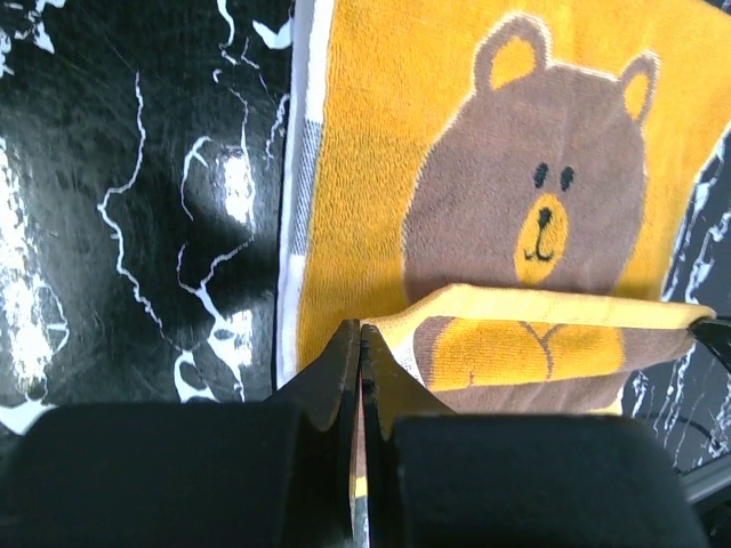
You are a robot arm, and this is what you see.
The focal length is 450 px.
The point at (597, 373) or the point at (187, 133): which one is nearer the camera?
the point at (187, 133)

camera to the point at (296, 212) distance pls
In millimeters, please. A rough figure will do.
161 millimeters

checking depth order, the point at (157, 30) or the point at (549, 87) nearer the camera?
the point at (157, 30)

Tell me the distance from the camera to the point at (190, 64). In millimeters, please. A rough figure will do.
137 millimeters

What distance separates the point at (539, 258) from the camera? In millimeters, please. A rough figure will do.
220 millimeters

